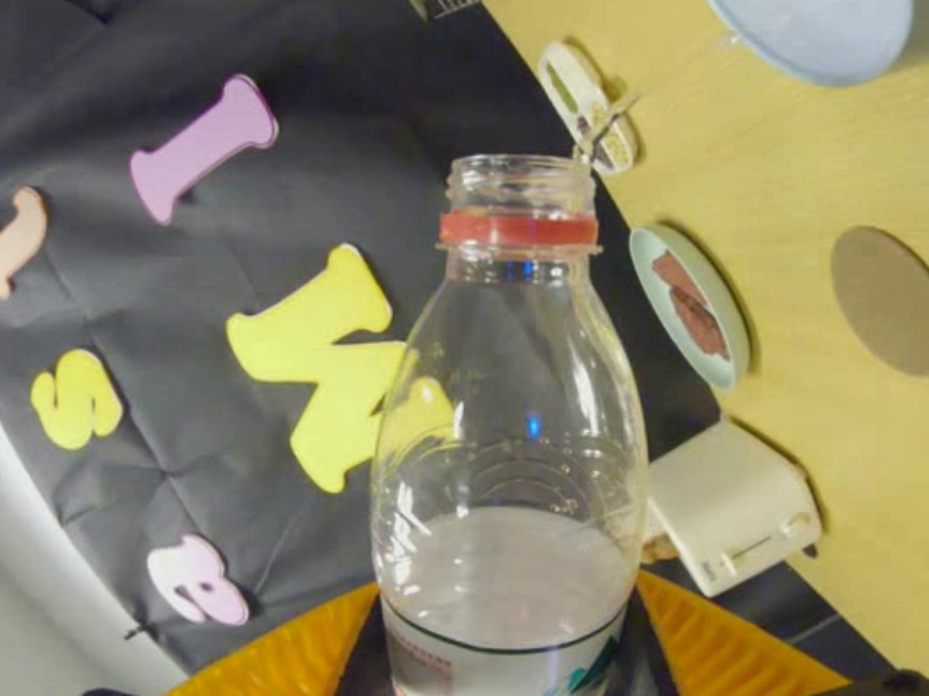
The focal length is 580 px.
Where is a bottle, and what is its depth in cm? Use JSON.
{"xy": [506, 475], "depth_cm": 10.0}
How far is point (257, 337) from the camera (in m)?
0.893
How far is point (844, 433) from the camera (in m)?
0.454
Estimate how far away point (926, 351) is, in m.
0.289
